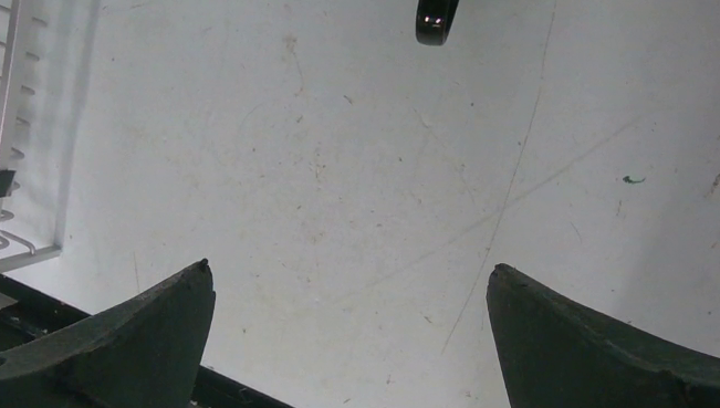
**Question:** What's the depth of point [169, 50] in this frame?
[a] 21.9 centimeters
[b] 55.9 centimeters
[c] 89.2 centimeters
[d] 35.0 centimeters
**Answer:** d

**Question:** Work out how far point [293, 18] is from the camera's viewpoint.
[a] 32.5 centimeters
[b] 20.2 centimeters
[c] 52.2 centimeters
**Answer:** a

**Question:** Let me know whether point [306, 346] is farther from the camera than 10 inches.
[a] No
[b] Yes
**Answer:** b

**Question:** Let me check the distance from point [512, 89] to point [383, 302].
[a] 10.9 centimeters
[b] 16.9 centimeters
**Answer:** b

